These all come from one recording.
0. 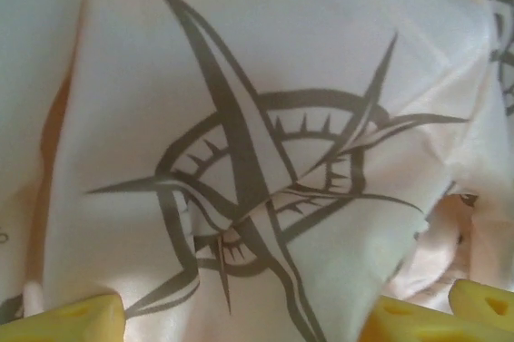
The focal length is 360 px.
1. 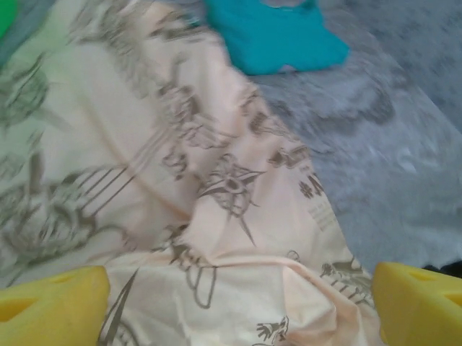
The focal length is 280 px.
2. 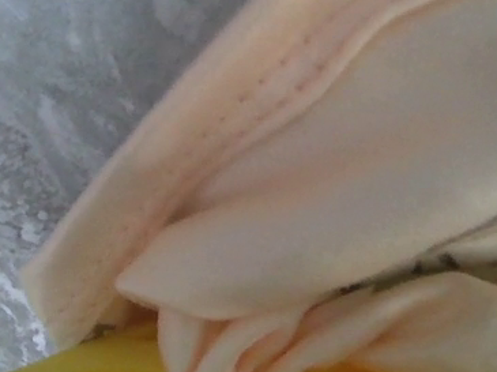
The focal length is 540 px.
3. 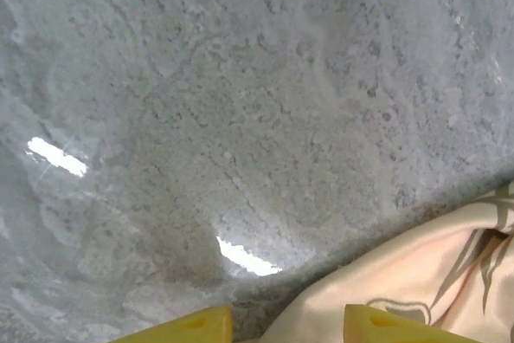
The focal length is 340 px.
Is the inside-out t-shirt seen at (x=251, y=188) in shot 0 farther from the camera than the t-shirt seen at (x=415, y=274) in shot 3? no
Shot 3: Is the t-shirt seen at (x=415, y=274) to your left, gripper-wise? no
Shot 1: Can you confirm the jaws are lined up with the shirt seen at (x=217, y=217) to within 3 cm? no
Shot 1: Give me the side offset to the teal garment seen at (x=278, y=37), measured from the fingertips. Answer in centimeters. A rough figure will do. right by 6
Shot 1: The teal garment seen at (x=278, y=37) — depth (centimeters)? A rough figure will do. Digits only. 42
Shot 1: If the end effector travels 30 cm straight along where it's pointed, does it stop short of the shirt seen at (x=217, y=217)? no
